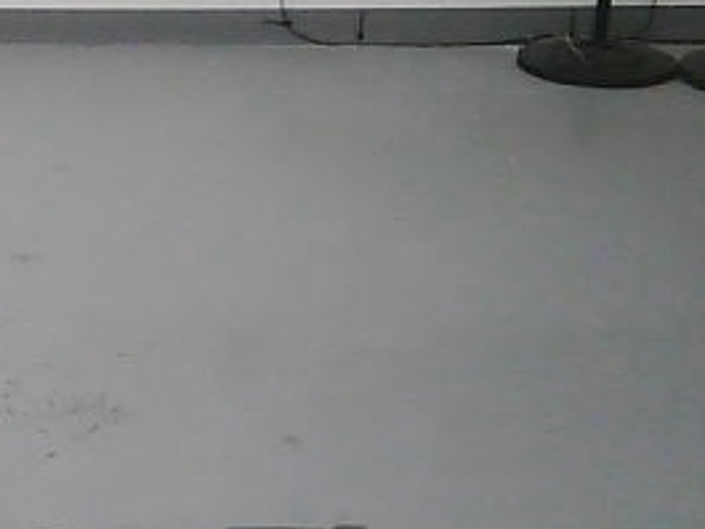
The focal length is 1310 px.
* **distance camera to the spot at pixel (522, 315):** 225 cm
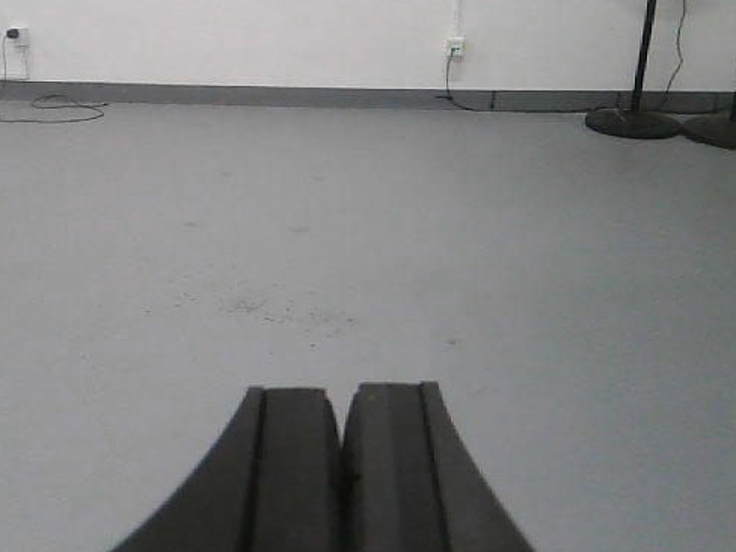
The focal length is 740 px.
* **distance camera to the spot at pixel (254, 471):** 12 cm
